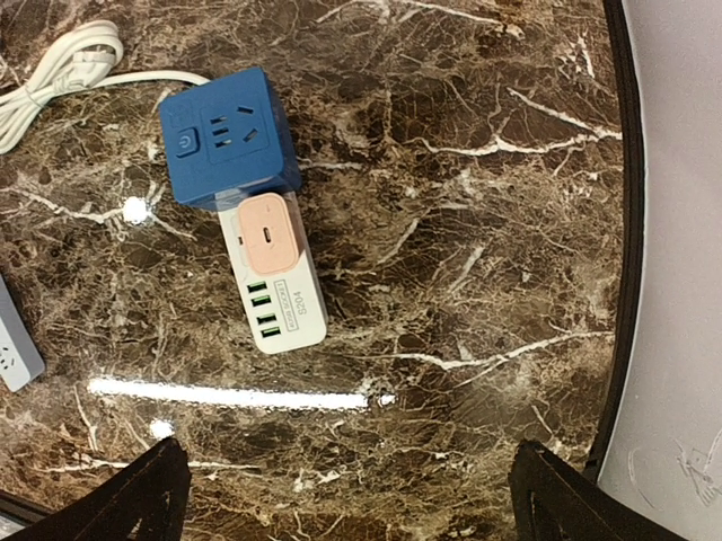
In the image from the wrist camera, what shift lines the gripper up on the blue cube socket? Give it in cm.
left: 6.0, up: 7.2

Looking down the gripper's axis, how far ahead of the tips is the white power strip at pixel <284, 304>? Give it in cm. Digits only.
14.9

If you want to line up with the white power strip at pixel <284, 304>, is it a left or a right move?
left

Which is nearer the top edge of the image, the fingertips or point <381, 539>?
the fingertips

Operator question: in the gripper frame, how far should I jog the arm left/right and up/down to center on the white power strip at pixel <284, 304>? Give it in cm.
left: 4.3, down: 3.8

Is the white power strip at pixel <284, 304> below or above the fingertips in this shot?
above

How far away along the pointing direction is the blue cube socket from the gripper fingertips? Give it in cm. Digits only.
12.2

